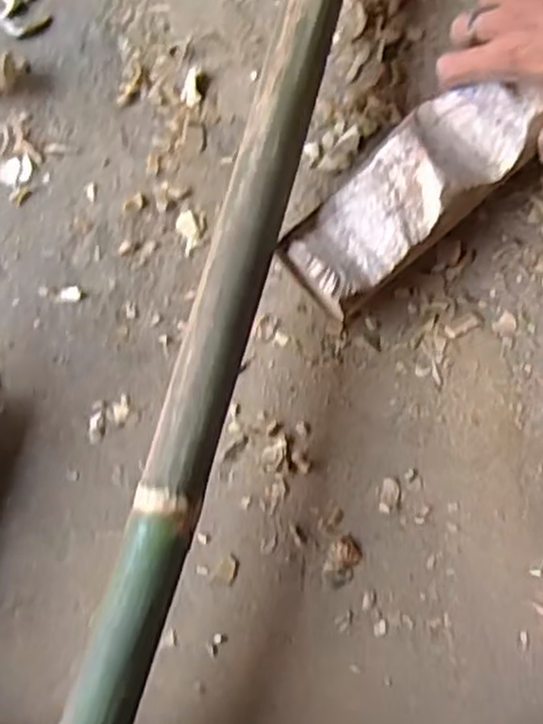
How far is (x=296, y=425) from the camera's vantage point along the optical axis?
19.92 inches

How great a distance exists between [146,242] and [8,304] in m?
0.10

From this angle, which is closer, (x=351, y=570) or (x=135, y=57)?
(x=351, y=570)

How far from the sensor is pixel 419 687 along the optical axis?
1.563 feet

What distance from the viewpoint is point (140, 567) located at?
0.41 meters

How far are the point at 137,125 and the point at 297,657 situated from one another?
377 millimetres

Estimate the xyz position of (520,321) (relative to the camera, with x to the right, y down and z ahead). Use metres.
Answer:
(0.169, -0.029, 0.511)

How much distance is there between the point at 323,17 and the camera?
1.546ft

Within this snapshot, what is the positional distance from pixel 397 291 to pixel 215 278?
14.2 cm

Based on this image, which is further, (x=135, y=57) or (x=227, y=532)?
(x=135, y=57)

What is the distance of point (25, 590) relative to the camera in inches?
19.22

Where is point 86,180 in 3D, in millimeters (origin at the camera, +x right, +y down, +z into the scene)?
(-133, -131, 530)

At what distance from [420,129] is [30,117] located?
0.28m

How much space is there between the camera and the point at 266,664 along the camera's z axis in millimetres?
481

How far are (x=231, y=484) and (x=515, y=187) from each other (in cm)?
28.2

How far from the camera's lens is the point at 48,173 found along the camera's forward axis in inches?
20.93

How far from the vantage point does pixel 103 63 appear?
54.6 centimetres

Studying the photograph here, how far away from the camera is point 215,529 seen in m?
0.49

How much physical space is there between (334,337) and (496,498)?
0.15 meters

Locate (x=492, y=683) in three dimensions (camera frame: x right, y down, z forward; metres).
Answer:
(0.136, 0.196, 0.478)
